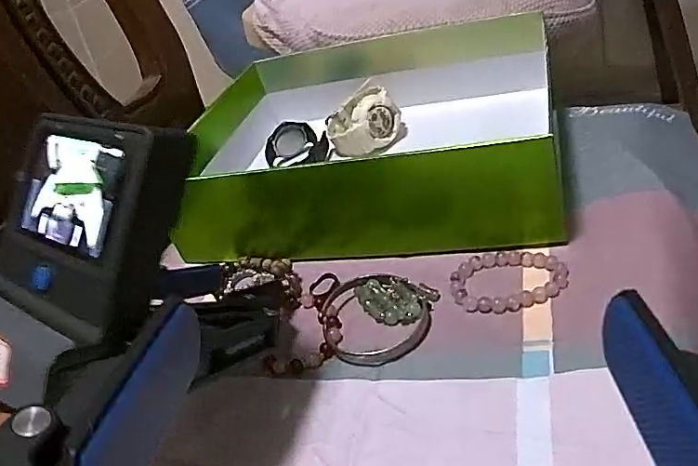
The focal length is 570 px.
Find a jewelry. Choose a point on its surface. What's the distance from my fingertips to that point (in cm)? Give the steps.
Where the fingertips would meet: at (410, 306), depth ≈ 12.9 cm
Jewelry: at (478, 263), depth ≈ 32.3 cm
Forward = object depth - fingertip depth = 32.3 - 12.9 = 19.4 cm
Right of the fingertips ≈ 4.0 cm
Down from the fingertips ≈ 3.0 cm
Total distance = √(forward² + right² + down²) = √(19.4² + 4.0² + 3.0²) = 20.0 cm
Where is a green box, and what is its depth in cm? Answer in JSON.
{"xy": [472, 175], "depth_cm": 30.5}
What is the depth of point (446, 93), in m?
0.501
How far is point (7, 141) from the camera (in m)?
0.327
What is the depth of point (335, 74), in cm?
51.3
